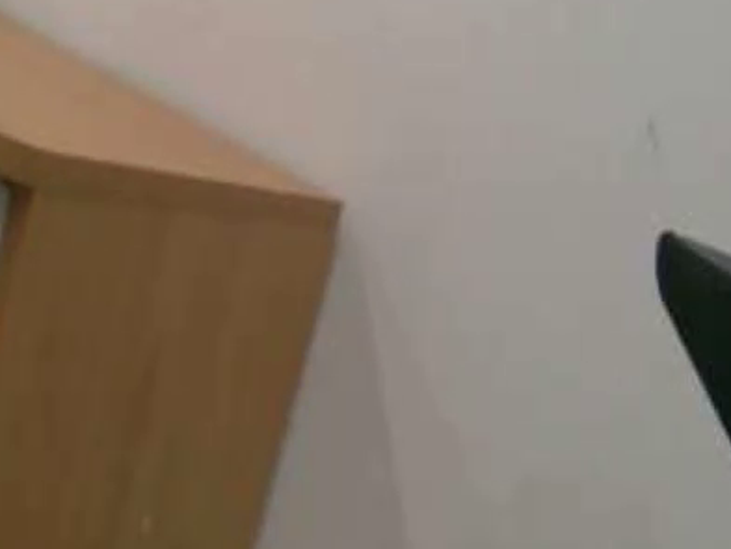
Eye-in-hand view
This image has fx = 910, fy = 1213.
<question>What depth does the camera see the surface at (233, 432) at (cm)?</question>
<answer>57.8 cm.</answer>
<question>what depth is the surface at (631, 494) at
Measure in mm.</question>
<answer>Somewhere near 579 mm.</answer>
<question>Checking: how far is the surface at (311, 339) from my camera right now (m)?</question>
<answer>The camera is 0.650 m from the surface at (311, 339).</answer>
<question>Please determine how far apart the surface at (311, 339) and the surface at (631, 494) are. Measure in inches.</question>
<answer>They're about 8.6 in apart.</answer>
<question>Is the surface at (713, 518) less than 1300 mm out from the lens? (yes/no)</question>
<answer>Yes.</answer>
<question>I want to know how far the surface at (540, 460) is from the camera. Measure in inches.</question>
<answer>It's roughly 23.5 in from the lens.</answer>
